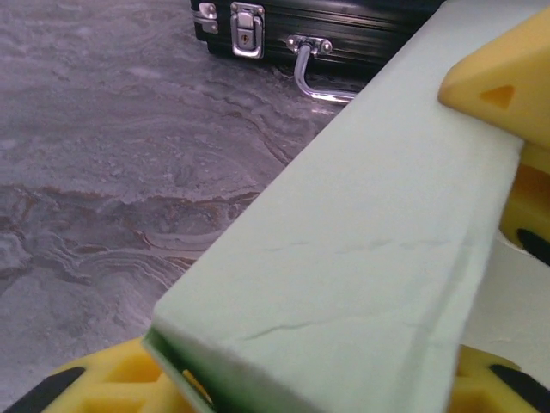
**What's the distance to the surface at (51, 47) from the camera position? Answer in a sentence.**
The camera is 12.0 inches from the surface at (51, 47).

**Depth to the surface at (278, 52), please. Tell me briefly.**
Looks like 10.7 inches.

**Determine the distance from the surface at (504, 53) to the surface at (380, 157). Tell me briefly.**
1.3 inches

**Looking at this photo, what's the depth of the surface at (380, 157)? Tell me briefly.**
Roughly 2.4 inches from the viewpoint.

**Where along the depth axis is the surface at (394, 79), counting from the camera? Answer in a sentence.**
That's 3.3 inches.

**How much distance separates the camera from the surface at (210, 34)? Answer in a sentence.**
I'd say 10.9 inches.

